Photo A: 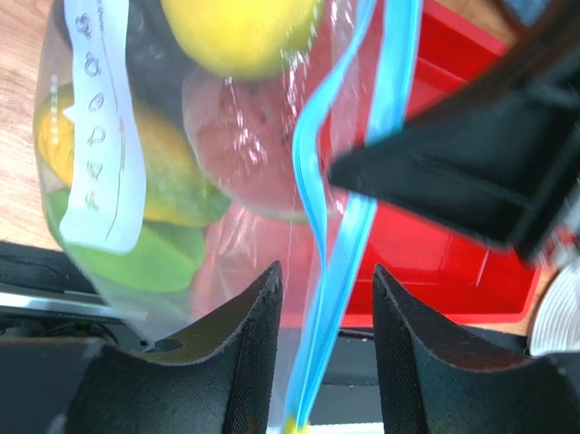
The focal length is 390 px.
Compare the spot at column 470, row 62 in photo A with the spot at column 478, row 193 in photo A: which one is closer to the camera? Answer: The spot at column 478, row 193 in photo A.
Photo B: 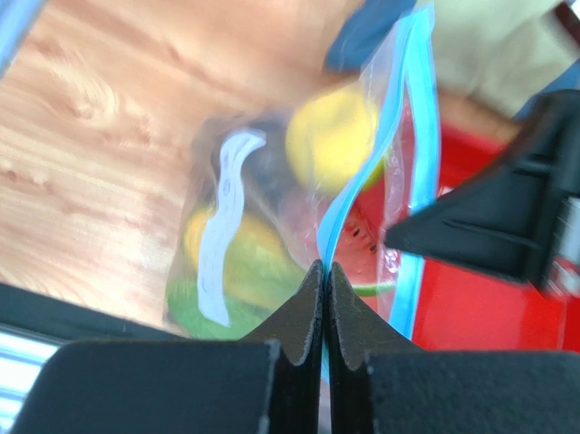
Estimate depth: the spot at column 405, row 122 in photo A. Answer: Around 15.6 centimetres.
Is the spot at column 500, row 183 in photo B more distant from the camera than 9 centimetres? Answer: Yes.
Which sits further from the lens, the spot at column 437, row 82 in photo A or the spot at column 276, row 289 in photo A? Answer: The spot at column 437, row 82 in photo A.
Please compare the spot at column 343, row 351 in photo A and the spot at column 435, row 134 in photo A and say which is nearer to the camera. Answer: The spot at column 435, row 134 in photo A.
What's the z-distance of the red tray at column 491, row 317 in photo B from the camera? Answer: Around 48.1 centimetres.
